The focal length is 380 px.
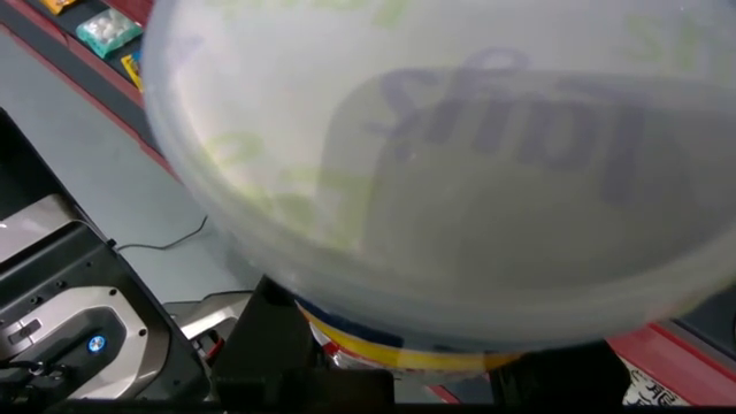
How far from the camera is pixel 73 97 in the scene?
59.49 inches

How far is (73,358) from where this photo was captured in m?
0.391

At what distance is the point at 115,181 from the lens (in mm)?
1371

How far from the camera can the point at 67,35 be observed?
3.243ft

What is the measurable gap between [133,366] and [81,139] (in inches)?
56.30

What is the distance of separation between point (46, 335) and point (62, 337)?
1.6cm

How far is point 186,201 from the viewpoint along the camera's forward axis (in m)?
1.334

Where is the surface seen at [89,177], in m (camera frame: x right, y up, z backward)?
(-1.024, 0.115, -1.380)

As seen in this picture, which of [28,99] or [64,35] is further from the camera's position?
[28,99]

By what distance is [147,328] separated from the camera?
0.401 m

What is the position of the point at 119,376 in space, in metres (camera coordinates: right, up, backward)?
(-0.249, -0.168, -0.377)

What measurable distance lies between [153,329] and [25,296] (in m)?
0.154

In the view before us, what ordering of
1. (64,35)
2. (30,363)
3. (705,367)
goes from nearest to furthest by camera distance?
(705,367) < (30,363) < (64,35)

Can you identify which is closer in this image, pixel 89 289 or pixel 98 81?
pixel 89 289

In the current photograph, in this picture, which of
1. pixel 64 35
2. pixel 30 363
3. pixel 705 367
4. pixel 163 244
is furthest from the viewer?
pixel 163 244

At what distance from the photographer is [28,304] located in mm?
413

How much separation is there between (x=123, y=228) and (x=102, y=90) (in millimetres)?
551

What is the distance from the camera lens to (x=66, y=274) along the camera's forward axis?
1.419ft

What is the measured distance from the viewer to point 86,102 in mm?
1500

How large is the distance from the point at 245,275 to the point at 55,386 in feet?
2.806

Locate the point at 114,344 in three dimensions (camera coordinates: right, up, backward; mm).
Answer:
(-267, -143, -396)

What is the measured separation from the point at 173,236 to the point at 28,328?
3.085 feet
